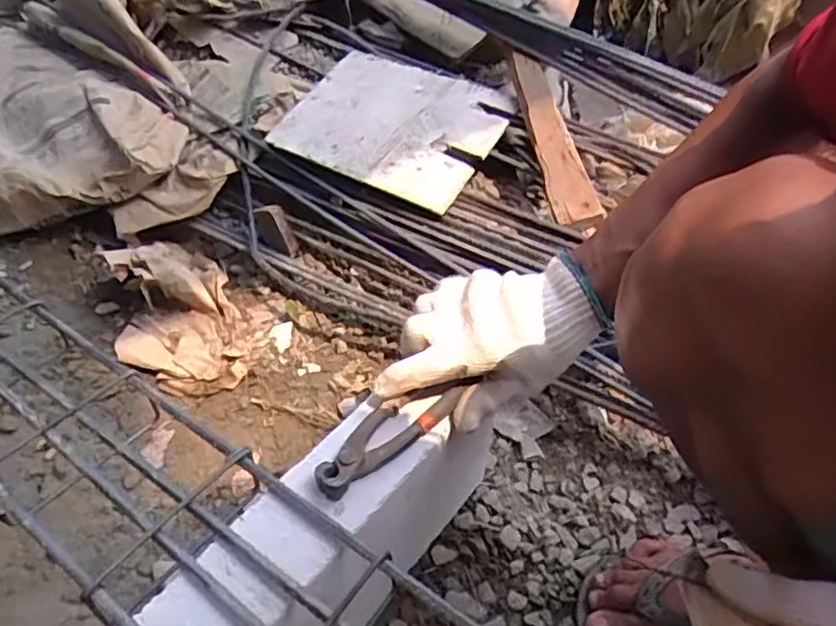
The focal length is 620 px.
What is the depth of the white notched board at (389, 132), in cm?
91.9
